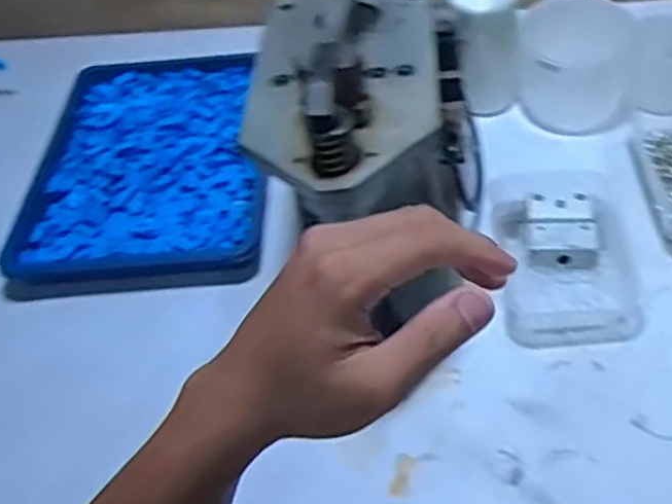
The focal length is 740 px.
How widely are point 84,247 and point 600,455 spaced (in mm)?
505

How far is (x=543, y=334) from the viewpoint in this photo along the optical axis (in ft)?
2.033

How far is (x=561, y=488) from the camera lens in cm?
53.0

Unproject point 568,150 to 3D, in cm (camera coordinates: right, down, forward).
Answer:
(23.6, -10.3, 72.4)

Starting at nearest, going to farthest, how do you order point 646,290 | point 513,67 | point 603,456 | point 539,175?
point 603,456 < point 646,290 < point 539,175 < point 513,67

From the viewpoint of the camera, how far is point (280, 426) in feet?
1.066

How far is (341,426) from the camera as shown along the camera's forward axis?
32.1cm

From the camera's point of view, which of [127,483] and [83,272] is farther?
[83,272]

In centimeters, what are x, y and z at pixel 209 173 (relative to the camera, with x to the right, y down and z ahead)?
(-12.7, -8.2, 79.7)

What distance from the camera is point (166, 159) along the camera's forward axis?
0.819 metres

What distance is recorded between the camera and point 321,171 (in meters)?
0.470

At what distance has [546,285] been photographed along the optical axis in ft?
2.113

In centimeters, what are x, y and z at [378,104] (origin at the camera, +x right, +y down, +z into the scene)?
(3.1, -10.1, 50.9)

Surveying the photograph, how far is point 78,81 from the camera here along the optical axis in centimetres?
89.8

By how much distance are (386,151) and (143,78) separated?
0.517 m

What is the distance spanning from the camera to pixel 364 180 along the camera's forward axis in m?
0.468

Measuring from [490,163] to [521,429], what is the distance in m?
0.266

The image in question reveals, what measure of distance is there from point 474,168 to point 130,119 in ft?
1.270

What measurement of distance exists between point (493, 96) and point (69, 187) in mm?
452

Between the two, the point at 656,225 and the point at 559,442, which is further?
the point at 656,225

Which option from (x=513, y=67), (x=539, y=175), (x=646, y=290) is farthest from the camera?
(x=513, y=67)

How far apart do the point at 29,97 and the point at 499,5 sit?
567 millimetres

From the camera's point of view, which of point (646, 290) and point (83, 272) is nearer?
point (646, 290)
